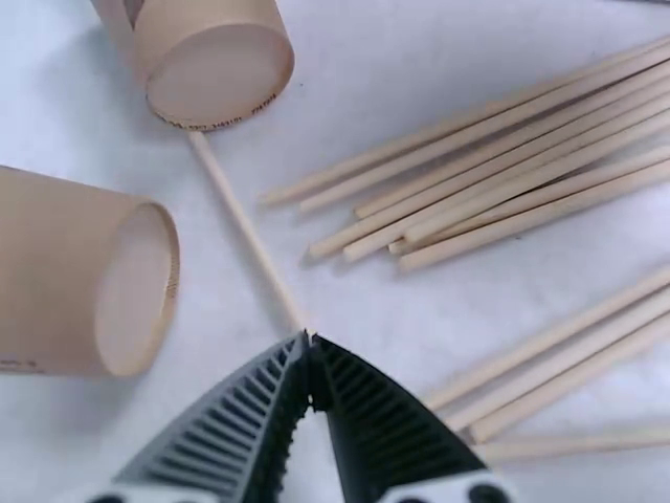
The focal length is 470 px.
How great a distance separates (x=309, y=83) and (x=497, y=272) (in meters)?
0.10

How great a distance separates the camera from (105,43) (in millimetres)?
210

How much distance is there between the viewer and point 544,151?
16.3 centimetres

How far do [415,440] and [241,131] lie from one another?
0.456 feet

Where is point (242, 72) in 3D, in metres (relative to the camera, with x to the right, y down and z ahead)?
(-0.031, -0.061, 0.161)

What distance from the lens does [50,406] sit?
162 mm

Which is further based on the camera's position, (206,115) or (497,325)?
(206,115)

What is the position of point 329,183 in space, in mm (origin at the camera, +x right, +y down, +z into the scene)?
(-2, -25, 173)

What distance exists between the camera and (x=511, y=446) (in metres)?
0.14

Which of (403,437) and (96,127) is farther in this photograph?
(96,127)

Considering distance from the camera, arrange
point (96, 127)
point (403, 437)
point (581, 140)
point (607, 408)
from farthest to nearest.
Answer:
point (96, 127) > point (581, 140) > point (607, 408) > point (403, 437)

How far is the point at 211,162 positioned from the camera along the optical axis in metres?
0.18

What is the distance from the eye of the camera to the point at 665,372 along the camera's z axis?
0.463 ft

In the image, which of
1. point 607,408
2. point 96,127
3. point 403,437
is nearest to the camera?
point 403,437

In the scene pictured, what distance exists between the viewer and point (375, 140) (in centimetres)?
17.8

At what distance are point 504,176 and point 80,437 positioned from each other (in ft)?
0.55

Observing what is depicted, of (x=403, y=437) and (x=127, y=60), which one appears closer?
(x=403, y=437)

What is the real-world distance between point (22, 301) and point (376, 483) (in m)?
0.09

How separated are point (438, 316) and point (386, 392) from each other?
6.0cm

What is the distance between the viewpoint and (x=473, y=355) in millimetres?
149

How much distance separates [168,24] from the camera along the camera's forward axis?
136mm

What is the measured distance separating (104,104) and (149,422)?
131mm

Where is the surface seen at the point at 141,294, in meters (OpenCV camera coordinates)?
(-0.061, 0.014, 0.149)
